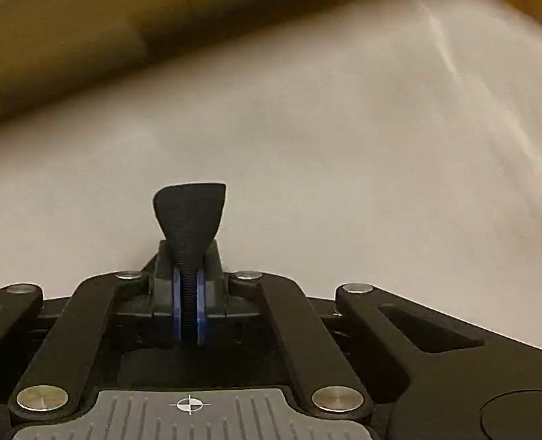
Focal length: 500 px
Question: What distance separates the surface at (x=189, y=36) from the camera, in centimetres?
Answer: 135.0 cm

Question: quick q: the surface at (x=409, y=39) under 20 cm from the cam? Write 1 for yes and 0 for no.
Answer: 0

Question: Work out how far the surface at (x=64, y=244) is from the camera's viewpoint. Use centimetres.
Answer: 29.6 cm

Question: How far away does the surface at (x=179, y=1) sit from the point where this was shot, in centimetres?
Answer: 122.4 cm

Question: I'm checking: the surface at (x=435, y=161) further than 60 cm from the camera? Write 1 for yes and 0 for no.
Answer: 0

